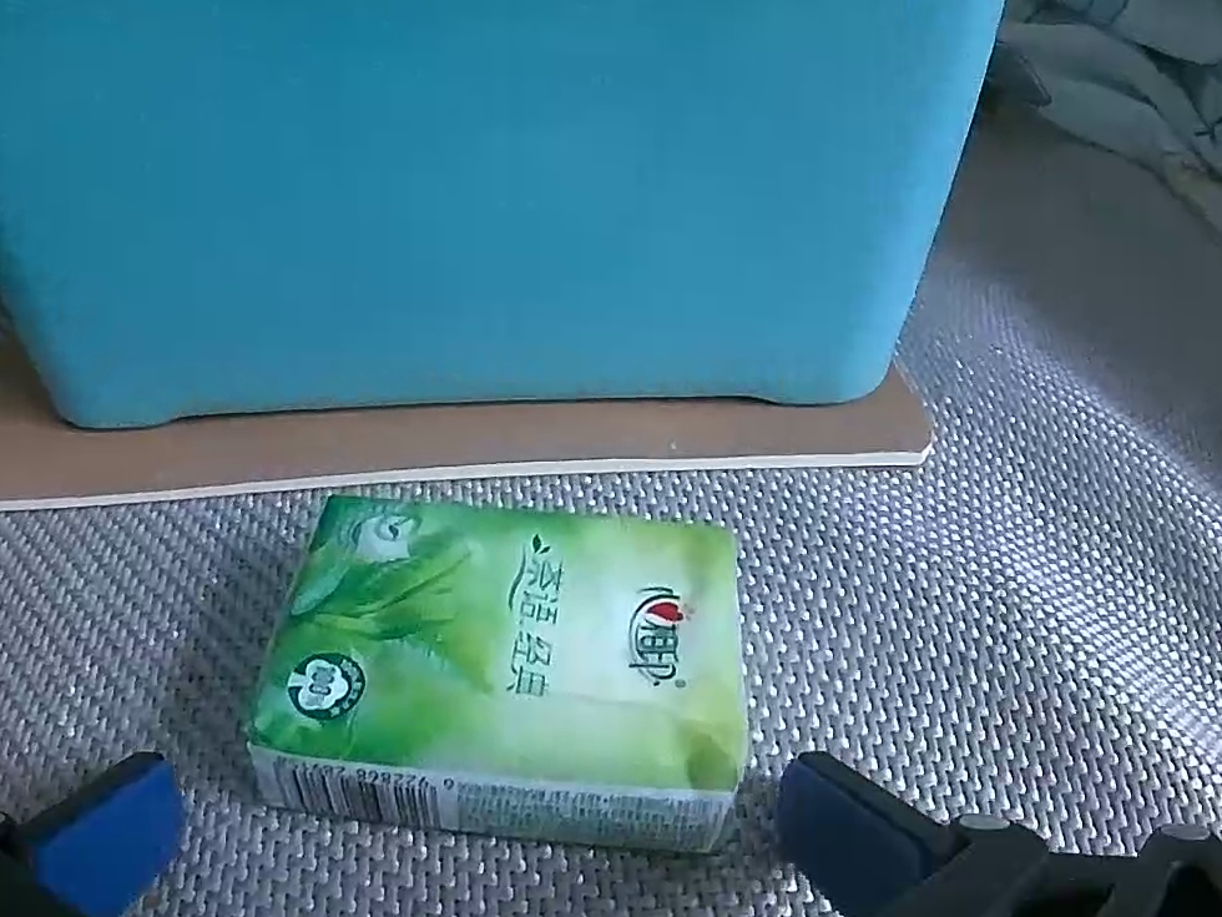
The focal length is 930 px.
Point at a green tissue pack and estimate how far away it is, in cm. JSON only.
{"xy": [465, 670], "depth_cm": 13.5}
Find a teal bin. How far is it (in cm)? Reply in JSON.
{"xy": [521, 45], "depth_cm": 14.1}
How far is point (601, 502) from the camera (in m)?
0.195
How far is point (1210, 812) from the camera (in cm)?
12.7
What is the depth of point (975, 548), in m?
0.179
